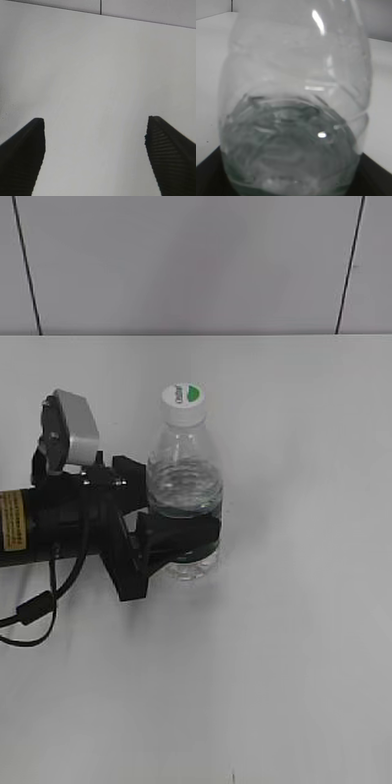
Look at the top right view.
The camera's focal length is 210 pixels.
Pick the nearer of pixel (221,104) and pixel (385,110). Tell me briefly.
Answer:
In the depth comparison of pixel (221,104) and pixel (385,110), the closer one is pixel (221,104).
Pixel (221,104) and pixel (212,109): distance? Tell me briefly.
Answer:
In the real scene, pixel (221,104) and pixel (212,109) are separated by 0.6 inches, point to point.
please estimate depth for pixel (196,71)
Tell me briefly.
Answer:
The camera sees pixel (196,71) at a depth of 11.8 inches.
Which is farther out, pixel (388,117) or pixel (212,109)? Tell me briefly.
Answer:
Between pixel (388,117) and pixel (212,109), the one lying at greater depth is pixel (388,117).
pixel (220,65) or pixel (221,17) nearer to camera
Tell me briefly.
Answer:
The nearer to the camera, of pixel (220,65) and pixel (221,17), is pixel (220,65).
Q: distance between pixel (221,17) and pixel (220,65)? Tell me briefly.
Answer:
The straight-line distance between pixel (221,17) and pixel (220,65) is 12.8 inches.
